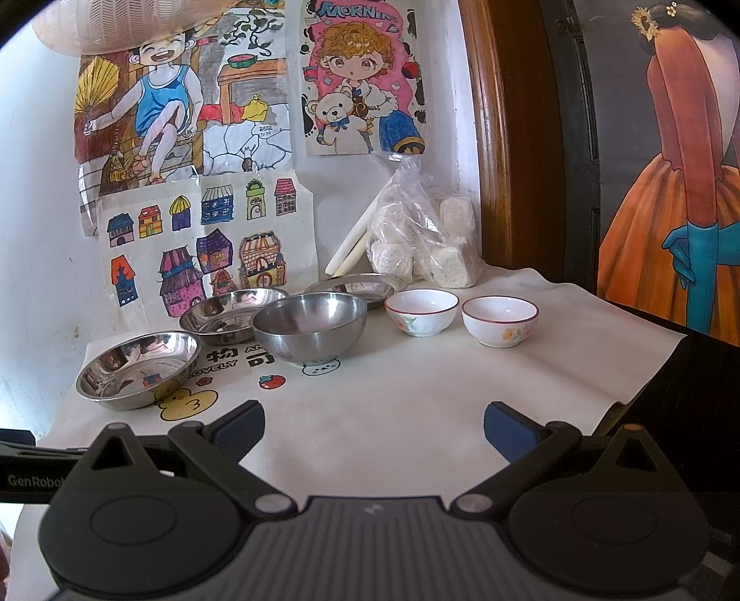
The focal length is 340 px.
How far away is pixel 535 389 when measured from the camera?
27.3 centimetres

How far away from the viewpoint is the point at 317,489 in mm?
197

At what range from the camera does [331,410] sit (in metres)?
0.279

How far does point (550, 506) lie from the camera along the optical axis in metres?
0.050

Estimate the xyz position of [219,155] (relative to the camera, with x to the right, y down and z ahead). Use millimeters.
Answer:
(-248, -265, 462)

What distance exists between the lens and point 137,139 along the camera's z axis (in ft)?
1.254

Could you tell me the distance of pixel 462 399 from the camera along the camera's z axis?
0.911 feet

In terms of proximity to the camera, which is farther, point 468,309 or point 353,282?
point 353,282

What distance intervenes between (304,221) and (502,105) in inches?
17.41

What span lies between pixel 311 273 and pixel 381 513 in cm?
57.0

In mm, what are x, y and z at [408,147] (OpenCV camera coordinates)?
(66, -345, 619)

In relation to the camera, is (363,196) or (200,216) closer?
(200,216)

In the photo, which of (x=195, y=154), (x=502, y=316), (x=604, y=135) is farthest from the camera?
(x=604, y=135)

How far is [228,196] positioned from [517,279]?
0.507m

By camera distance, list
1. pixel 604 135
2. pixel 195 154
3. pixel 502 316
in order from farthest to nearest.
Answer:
pixel 604 135 → pixel 195 154 → pixel 502 316

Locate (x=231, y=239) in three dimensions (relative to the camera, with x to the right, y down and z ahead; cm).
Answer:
(-23.5, -13.4, 51.6)

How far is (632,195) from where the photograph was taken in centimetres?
53.8

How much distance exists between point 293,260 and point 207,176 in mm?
211

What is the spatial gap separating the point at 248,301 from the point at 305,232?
0.165 metres

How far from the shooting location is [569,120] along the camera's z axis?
60.3 cm

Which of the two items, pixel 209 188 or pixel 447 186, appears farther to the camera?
pixel 447 186

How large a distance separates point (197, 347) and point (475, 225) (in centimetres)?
46.5

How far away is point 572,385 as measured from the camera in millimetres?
264
